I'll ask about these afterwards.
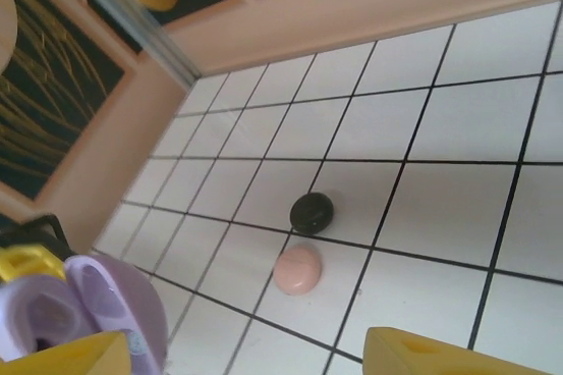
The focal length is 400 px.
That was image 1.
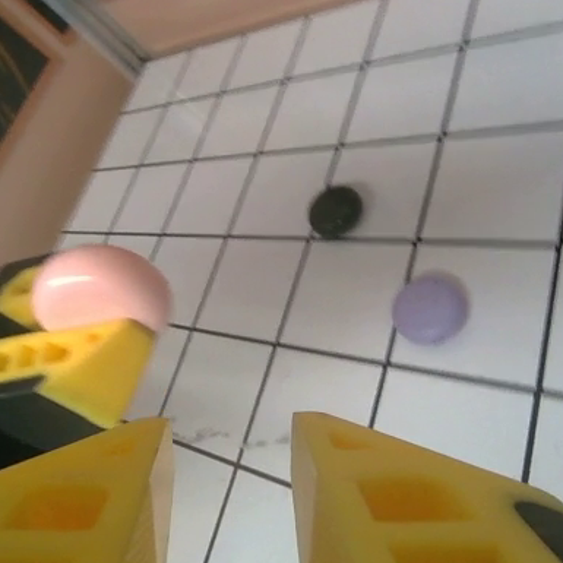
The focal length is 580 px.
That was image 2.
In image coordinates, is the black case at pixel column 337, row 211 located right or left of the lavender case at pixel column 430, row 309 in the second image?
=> left
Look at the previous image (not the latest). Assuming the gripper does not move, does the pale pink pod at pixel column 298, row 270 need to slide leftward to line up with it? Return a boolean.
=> true
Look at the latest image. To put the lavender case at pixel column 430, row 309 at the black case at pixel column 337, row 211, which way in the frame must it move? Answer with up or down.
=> up
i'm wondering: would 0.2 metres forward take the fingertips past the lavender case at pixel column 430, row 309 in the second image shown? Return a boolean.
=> false
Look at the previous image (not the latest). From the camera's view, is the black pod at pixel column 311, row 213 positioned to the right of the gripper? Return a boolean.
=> true
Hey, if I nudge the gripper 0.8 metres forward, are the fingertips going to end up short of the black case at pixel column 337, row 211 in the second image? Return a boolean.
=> false
